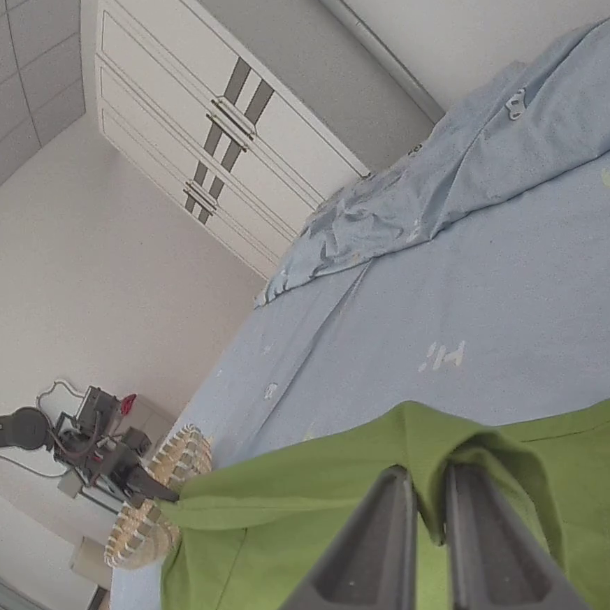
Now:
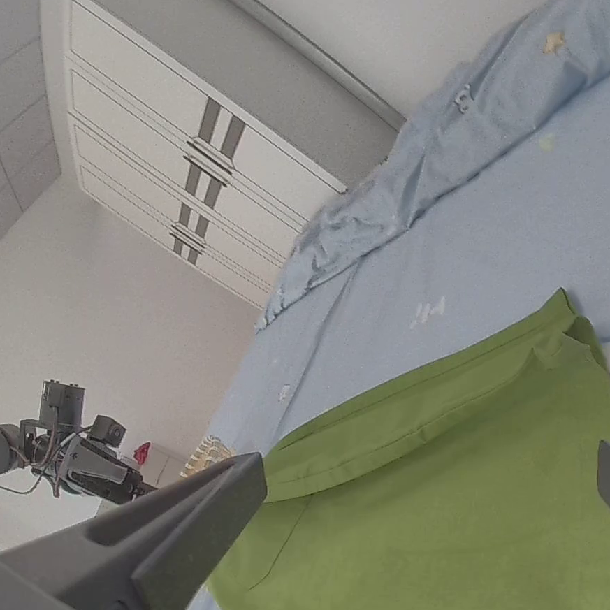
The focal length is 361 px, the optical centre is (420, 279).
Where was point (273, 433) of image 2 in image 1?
[253, 437]
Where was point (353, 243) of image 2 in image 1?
[368, 240]
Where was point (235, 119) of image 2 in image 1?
[263, 84]
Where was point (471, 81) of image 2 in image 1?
[527, 85]
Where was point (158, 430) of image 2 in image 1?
[148, 384]
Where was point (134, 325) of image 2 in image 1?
[137, 275]
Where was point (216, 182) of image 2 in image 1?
[236, 146]
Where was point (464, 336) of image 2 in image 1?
[483, 407]
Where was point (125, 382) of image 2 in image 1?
[122, 337]
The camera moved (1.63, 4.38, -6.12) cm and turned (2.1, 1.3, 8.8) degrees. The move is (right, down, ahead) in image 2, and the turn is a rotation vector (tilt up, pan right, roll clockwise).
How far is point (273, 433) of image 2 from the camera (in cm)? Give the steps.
Match in image 1: (253, 437)
Lens distortion: too large to triangulate
Depth by eye ~ 54.1 cm
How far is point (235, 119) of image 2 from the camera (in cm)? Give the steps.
Match in image 1: (263, 84)
Lens distortion: too large to triangulate
Depth by eye ~ 122.9 cm
